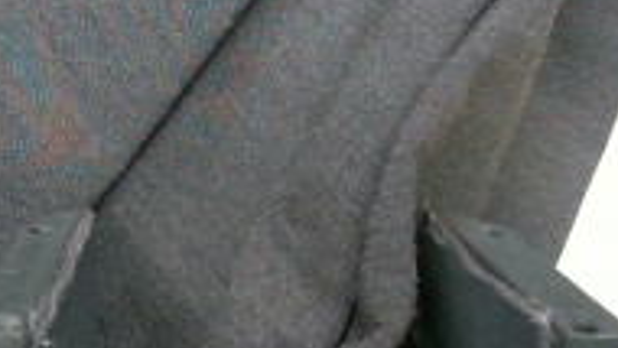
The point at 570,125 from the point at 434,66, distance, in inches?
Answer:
1.4 in
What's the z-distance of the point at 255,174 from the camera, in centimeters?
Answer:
11.4 cm
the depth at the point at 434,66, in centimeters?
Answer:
11.8 cm
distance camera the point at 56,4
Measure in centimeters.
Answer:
11.9 cm
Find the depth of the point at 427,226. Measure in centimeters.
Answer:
9.8 cm
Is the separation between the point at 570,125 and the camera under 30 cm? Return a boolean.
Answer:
true
